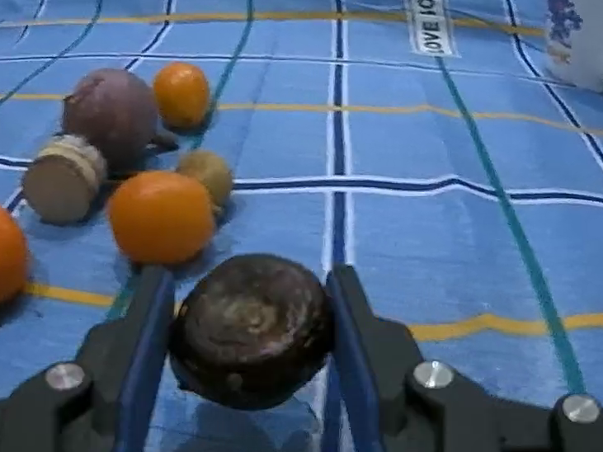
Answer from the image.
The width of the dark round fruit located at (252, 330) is 1.4 inches.
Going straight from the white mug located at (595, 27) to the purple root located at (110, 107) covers 12.6 inches.
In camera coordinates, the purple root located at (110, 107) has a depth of 8.9 inches.
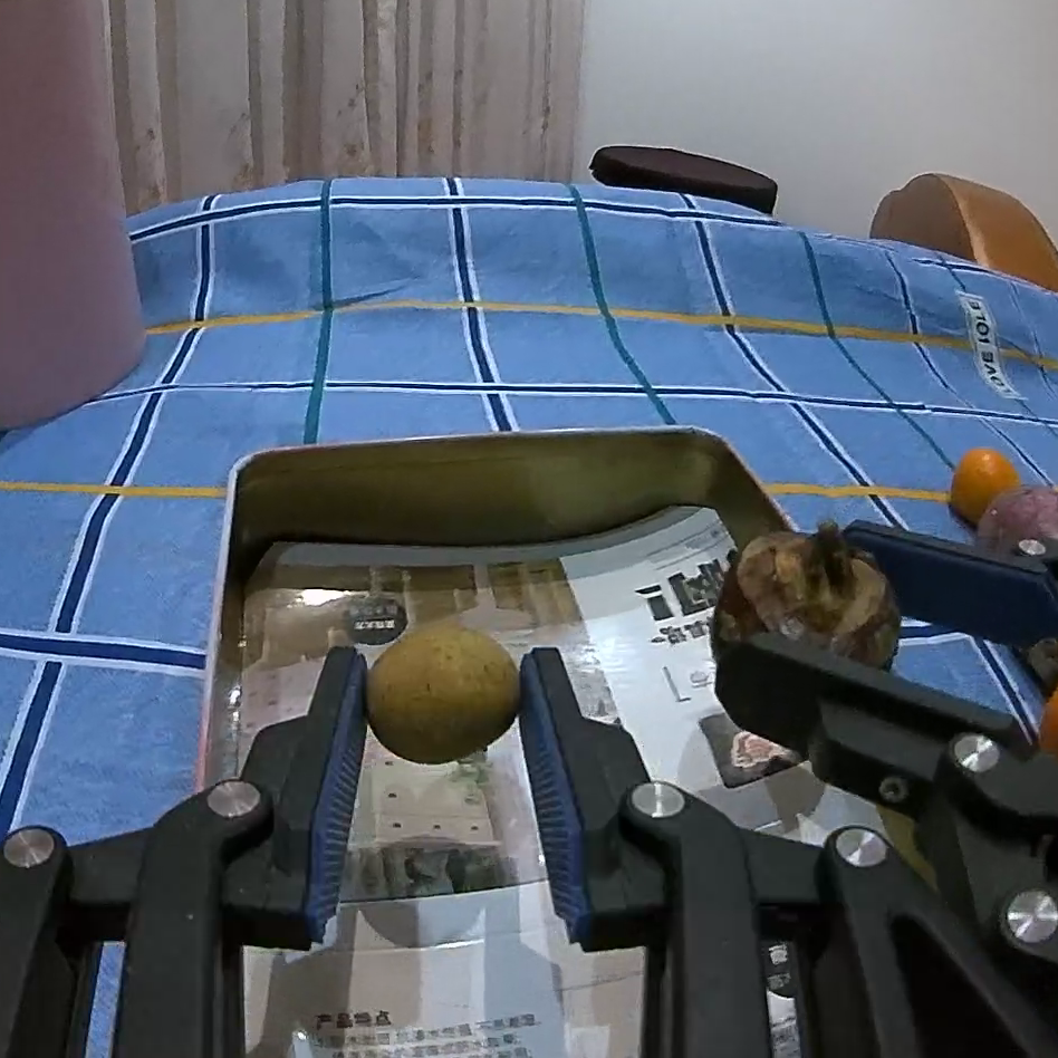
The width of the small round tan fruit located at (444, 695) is 1.0 inches.
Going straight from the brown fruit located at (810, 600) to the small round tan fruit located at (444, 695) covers 2.6 inches.
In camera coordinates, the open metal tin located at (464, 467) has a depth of 7.9 inches.
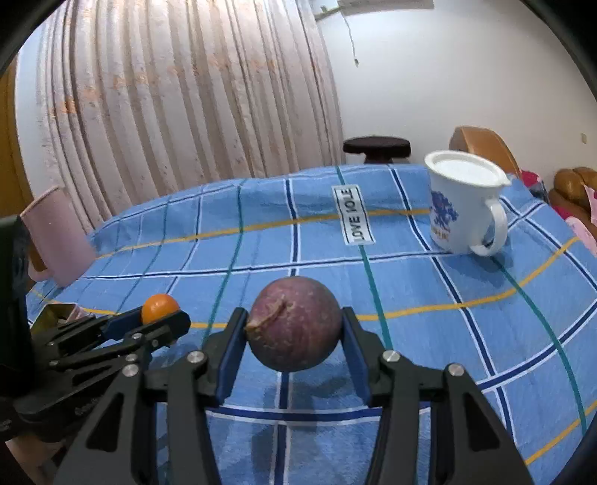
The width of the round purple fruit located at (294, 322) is 1.7 inches.
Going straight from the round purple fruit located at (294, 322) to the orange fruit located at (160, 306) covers 4.6 inches.
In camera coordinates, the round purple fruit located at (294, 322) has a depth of 3.6 inches.
